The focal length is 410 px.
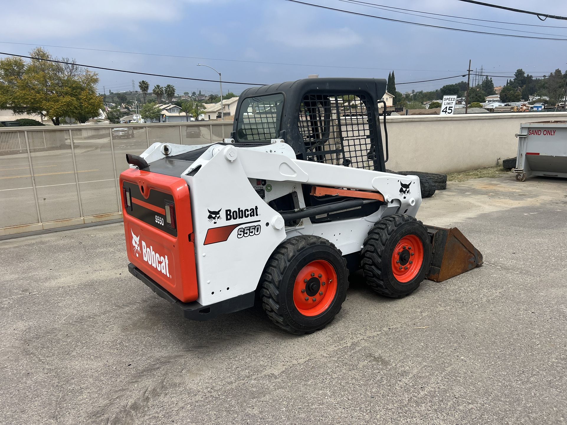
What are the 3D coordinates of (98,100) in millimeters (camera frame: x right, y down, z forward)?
(-19895, -12064, 44281)

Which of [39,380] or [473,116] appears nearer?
[39,380]

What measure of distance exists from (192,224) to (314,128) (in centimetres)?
177

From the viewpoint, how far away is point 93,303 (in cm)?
471

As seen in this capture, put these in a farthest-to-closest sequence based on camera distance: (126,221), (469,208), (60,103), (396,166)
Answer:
(60,103)
(396,166)
(469,208)
(126,221)

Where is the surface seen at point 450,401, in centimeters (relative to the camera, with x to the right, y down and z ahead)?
(116, 131, 286)

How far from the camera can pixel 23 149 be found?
7.41 m

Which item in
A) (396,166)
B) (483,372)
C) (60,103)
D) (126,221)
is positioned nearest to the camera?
(483,372)

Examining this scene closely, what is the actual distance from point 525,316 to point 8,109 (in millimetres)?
51644

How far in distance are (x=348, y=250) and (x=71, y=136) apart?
6134 mm

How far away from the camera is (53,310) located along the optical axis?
455cm

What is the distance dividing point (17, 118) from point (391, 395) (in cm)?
7745

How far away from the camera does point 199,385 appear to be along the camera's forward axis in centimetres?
313

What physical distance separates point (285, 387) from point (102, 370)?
5.02 ft

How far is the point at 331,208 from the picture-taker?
13.3 ft

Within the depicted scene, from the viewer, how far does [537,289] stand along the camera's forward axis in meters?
4.71

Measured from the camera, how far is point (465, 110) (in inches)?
1932

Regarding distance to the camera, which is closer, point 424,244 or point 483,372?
point 483,372

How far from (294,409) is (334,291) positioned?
4.37ft

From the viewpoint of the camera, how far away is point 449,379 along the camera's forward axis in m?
3.11

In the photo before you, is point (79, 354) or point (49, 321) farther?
point (49, 321)

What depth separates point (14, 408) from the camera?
2936 mm

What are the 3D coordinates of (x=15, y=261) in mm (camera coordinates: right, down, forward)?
(-4010, 735, 6164)
